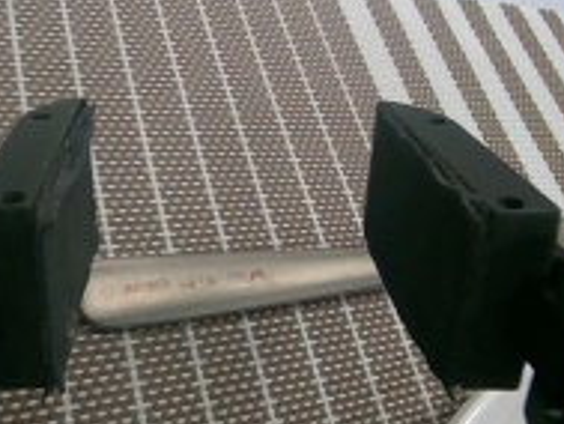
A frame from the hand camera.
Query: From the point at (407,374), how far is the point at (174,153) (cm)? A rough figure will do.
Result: Around 7 cm.
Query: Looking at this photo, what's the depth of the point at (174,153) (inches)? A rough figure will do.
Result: Depth: 6 in.
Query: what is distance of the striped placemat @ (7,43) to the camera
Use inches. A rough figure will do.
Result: 5 in or so.
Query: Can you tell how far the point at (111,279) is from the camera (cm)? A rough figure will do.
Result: It's about 12 cm away.
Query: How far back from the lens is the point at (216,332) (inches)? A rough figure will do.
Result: The point at (216,332) sits about 5 in away.
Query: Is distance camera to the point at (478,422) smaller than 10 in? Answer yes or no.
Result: Yes.
